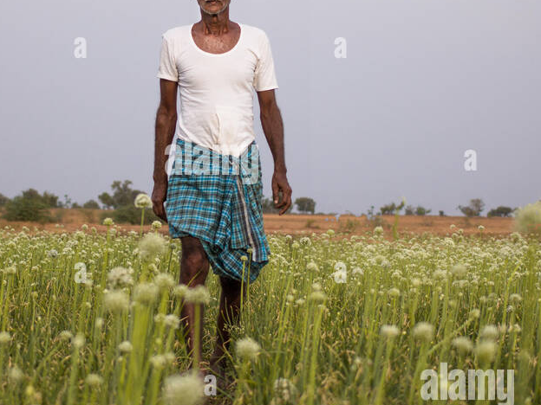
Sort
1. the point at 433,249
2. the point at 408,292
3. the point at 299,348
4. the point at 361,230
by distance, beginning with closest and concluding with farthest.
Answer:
the point at 299,348, the point at 408,292, the point at 433,249, the point at 361,230

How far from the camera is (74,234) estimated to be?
8.49 meters

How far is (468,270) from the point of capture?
699 centimetres

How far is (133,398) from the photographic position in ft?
7.96

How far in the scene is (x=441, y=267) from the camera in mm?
6206

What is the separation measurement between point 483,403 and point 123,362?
1291 millimetres

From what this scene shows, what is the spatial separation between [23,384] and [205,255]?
56.7 inches

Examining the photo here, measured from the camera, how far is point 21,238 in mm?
9427

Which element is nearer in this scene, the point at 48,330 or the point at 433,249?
the point at 48,330

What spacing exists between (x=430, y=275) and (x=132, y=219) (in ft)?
33.1

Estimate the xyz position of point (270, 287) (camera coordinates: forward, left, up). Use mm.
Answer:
(5928, 8, -658)

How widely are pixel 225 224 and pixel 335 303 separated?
1.37 meters

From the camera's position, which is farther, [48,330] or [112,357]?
[48,330]

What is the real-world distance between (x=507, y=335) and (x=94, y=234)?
21.3 feet

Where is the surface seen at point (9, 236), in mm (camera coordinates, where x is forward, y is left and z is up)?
(10185, 3554, -466)

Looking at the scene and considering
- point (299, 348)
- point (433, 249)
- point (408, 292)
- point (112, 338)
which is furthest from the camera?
point (433, 249)

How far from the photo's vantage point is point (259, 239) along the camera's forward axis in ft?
15.9

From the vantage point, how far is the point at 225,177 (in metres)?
4.71

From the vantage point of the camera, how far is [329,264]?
7161mm

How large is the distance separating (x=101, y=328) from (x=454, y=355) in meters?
2.11

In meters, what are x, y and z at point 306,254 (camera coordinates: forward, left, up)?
(8.26, -0.38, -0.56)

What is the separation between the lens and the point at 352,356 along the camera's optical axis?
4156 mm

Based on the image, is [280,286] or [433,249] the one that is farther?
[433,249]
